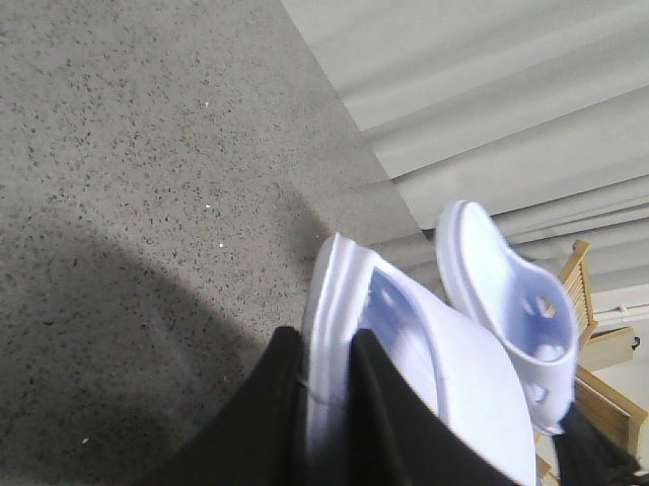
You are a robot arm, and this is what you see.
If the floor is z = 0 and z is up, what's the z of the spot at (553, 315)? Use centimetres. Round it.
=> 19
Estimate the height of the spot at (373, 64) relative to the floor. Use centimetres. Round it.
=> 6
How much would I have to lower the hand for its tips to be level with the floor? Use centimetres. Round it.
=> 14
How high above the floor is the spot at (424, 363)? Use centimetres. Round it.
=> 16
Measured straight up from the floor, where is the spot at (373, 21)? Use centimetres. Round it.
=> 8
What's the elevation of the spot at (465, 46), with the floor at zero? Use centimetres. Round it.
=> 17
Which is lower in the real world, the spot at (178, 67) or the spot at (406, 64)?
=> spot at (178, 67)
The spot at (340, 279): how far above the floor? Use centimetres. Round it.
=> 15
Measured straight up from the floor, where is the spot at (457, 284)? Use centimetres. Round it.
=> 14
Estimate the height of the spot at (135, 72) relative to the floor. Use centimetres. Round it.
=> 0
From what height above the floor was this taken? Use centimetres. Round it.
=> 20
